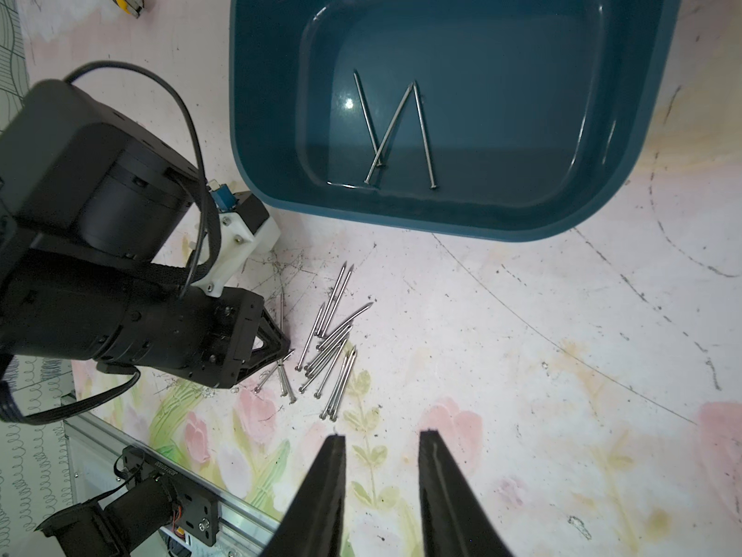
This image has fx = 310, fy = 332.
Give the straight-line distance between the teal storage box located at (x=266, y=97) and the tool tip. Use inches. About 9.5 in
